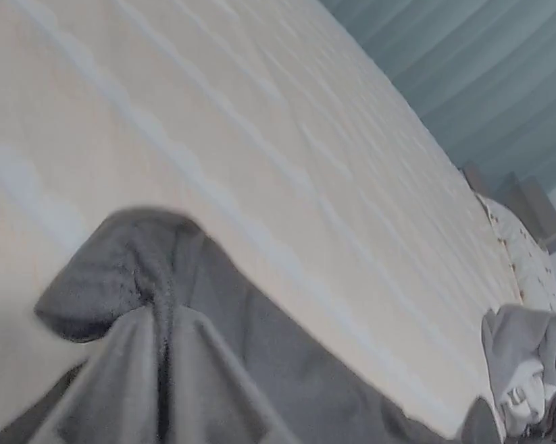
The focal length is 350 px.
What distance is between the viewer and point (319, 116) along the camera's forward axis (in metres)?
0.37

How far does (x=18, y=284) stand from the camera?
3.72 inches

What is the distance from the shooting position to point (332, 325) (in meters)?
0.23

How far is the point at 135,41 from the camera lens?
7.39 inches

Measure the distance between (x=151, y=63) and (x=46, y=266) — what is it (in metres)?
0.15

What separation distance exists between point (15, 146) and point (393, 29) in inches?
56.39

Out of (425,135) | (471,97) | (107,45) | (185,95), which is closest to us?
(107,45)

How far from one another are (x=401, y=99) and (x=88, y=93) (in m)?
1.03

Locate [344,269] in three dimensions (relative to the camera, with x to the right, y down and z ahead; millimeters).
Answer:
(49, 35, 268)

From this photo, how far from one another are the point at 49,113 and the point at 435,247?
1.650 feet

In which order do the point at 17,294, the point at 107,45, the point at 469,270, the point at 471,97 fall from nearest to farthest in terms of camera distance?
the point at 17,294, the point at 107,45, the point at 469,270, the point at 471,97

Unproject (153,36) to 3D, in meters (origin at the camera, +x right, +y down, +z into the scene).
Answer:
(-0.080, -0.126, 0.205)

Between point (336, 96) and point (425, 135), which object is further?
point (425, 135)

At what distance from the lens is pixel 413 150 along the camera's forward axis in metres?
0.72

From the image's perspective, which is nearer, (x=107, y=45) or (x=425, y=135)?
(x=107, y=45)

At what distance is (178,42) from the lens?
8.87 inches

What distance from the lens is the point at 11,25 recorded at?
11.6 centimetres

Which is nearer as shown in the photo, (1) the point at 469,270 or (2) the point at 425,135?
(1) the point at 469,270

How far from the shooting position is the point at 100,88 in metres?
0.15

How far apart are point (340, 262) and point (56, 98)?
0.22m

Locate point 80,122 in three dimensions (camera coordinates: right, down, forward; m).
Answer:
(-0.087, -0.043, 0.135)

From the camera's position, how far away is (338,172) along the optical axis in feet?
1.11

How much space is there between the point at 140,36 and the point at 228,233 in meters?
0.14
